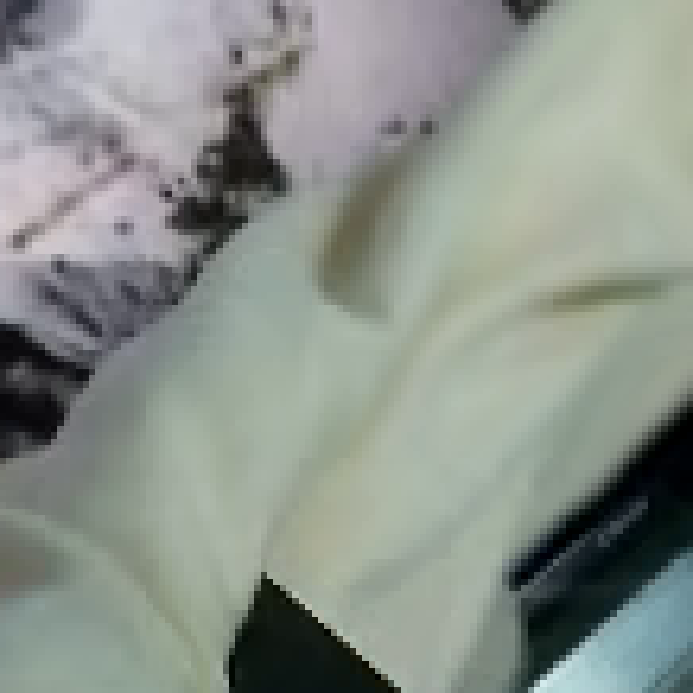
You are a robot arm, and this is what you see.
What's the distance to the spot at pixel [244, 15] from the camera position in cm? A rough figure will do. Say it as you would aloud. fifty-six centimetres
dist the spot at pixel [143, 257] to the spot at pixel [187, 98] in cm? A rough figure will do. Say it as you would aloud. six centimetres
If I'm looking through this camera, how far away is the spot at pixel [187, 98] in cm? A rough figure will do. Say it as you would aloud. fifty-four centimetres
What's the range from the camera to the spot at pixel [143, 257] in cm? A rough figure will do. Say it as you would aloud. fifty-three centimetres
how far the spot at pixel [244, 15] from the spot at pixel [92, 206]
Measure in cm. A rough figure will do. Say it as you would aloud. ten centimetres
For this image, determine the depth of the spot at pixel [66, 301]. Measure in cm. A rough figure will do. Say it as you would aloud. fifty-two centimetres
